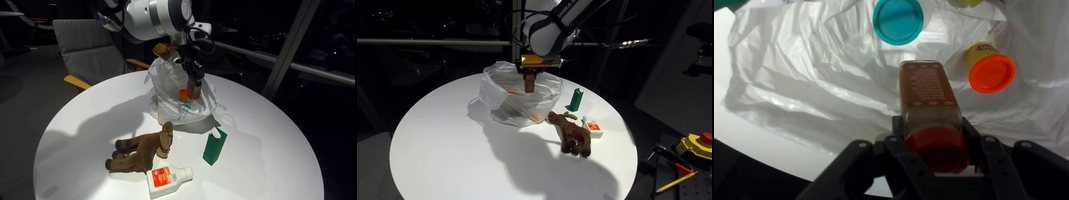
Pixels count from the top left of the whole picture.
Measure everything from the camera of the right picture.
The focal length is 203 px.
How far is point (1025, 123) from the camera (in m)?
0.331
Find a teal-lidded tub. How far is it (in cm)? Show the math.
Location: (899, 22)
Endpoints: (872, 22), (923, 22)
Span in the image = 923 - 872 = 51 px
Real span ~ 5.1 cm
Depth = focal length * real span / span in the image = 203 * 5.1 / 51 = 20.3 cm
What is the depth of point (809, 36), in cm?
27.0
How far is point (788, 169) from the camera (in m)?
0.519
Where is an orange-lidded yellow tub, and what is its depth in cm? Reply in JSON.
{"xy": [988, 70], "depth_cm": 23.8}
